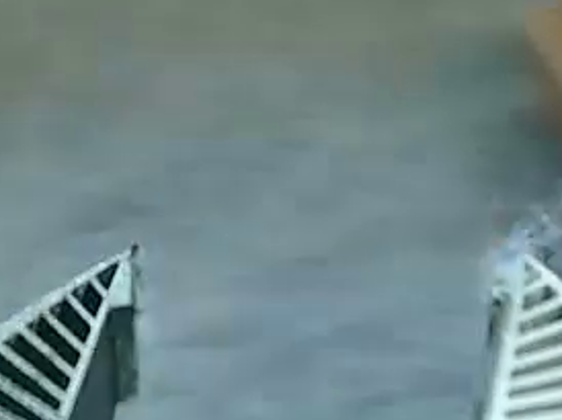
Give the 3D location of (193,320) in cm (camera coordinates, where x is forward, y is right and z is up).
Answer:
(30.1, -2.8, -3.6)

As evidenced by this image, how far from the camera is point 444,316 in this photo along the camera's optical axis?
11.53 inches

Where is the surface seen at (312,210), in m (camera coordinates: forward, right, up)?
(0.324, 0.011, 0.000)

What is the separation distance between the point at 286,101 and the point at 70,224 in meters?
0.096

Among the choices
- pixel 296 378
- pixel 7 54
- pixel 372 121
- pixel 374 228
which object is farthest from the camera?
pixel 7 54

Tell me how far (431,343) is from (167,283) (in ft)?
0.284

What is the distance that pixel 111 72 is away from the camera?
38.3 cm

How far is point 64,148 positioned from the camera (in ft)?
1.173

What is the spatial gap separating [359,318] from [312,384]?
0.027 meters

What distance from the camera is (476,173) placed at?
327mm

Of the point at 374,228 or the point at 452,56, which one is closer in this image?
the point at 374,228

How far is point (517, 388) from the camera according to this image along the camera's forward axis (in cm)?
10.3

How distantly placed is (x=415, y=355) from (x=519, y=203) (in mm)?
67

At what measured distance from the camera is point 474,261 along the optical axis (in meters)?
0.305

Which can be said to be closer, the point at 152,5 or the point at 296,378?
the point at 296,378

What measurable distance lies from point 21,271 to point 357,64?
153 mm

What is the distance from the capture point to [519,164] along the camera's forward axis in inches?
12.92

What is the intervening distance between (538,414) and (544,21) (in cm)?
24.5

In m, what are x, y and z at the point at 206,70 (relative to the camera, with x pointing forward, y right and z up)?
(0.377, -0.030, 0.057)

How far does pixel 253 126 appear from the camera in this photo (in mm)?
354

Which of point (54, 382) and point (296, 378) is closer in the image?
point (54, 382)

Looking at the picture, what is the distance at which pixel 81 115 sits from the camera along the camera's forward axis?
14.51 inches

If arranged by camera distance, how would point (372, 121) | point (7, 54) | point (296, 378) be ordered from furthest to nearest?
1. point (7, 54)
2. point (372, 121)
3. point (296, 378)
